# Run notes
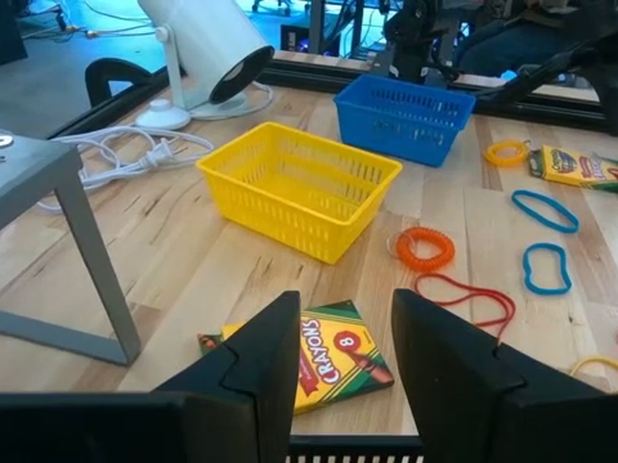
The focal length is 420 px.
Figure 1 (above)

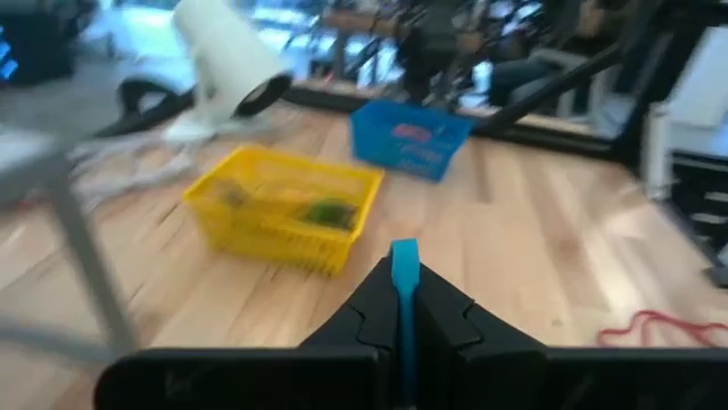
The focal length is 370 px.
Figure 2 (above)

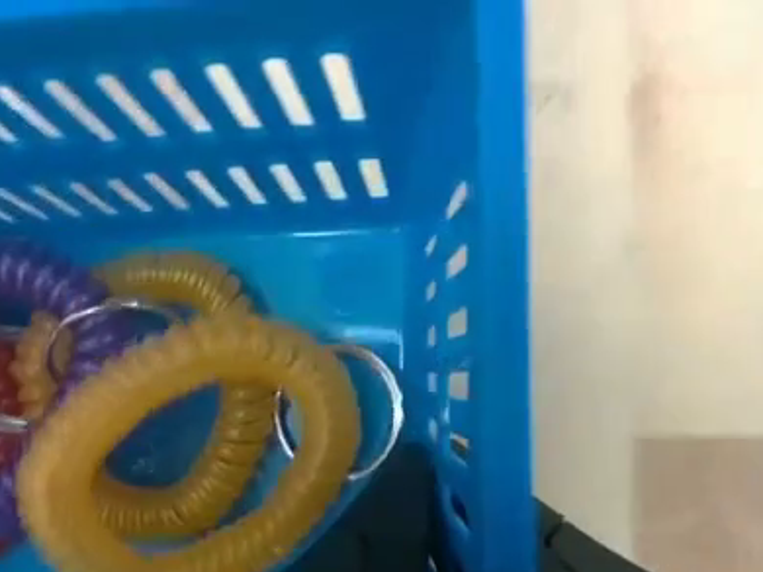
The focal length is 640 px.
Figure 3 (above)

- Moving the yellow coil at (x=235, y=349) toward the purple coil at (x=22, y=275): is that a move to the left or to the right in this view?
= left
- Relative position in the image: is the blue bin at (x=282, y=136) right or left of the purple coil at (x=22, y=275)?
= right
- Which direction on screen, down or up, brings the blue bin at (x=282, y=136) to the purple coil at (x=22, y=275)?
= down
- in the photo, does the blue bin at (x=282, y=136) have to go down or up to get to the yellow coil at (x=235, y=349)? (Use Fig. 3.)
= down
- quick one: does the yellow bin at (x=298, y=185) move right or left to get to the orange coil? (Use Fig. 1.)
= right
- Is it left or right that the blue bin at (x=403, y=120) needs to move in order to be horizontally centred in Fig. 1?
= left
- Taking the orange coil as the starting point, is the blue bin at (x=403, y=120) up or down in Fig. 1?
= up
